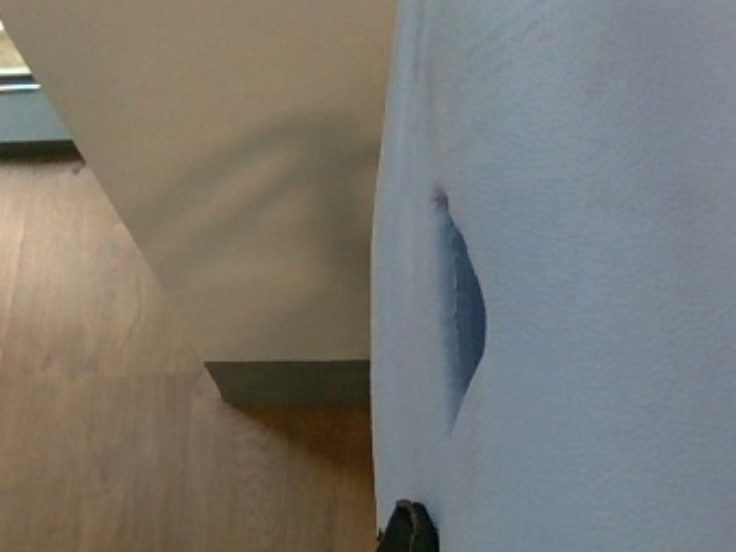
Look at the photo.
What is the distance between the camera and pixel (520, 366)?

7.1cm

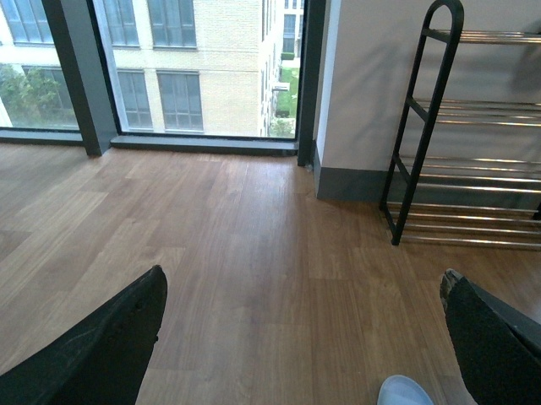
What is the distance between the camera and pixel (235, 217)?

101.2cm

